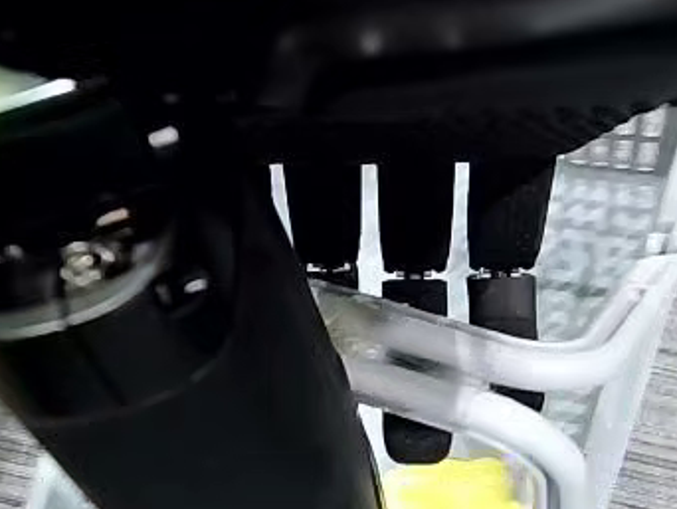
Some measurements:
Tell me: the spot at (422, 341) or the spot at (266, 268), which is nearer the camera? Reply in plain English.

The spot at (266, 268) is closest.

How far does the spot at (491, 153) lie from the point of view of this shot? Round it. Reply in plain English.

Approximately 3 in.

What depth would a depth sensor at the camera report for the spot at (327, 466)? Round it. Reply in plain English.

3 in or so.

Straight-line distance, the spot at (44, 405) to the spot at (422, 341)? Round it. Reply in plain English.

I'd say 2 in.

